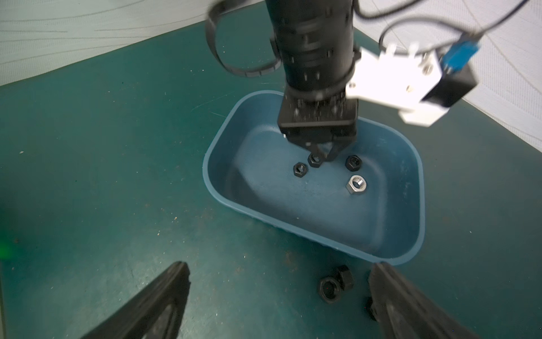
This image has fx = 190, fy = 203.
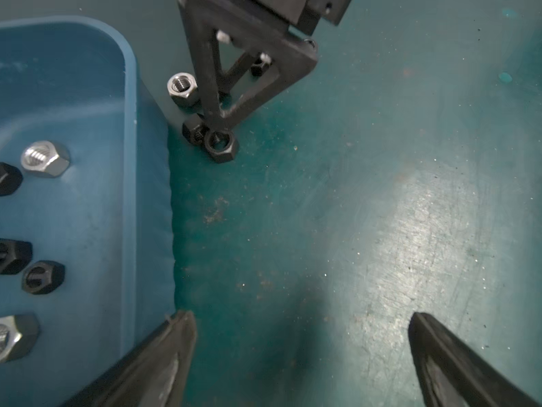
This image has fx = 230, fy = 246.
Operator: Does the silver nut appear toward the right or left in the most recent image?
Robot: Left.
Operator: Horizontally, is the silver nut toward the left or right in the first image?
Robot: Right.
